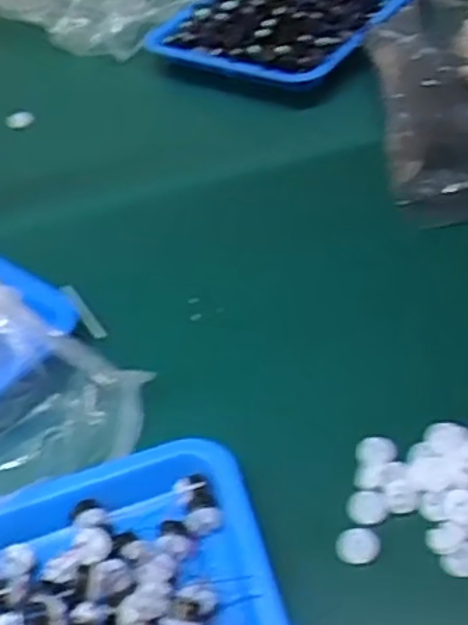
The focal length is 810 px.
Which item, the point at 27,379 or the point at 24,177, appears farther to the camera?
the point at 24,177

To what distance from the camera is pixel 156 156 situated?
89.2 centimetres

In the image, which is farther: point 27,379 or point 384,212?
point 384,212

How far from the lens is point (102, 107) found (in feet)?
3.240

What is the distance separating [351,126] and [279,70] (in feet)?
0.403

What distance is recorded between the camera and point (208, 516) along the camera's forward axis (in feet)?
1.750

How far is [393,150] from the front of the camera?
31.53 inches

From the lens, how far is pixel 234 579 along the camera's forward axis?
48.9cm

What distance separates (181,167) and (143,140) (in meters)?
0.078

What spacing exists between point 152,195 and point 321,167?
0.178 meters

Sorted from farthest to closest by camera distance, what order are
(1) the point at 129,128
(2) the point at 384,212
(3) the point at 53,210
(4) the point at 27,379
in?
1. (1) the point at 129,128
2. (3) the point at 53,210
3. (2) the point at 384,212
4. (4) the point at 27,379

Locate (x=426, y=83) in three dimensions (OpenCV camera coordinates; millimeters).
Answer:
(208, -248, 852)

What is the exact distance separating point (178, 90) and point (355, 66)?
0.720 ft

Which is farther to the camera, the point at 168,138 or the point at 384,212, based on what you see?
the point at 168,138

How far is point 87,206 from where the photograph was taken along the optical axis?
2.771ft

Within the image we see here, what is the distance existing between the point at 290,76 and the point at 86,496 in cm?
56.0

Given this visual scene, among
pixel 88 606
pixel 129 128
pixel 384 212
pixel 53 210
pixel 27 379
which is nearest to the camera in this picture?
pixel 88 606

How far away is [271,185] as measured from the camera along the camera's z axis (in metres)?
0.822

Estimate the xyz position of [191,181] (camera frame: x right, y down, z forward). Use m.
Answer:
(-0.044, -0.136, 0.841)

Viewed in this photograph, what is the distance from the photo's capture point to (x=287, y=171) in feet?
2.734

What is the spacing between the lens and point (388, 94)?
0.865 meters

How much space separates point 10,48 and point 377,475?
878 millimetres

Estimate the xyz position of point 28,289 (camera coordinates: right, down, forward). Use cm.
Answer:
(-17.8, -2.1, 72.0)
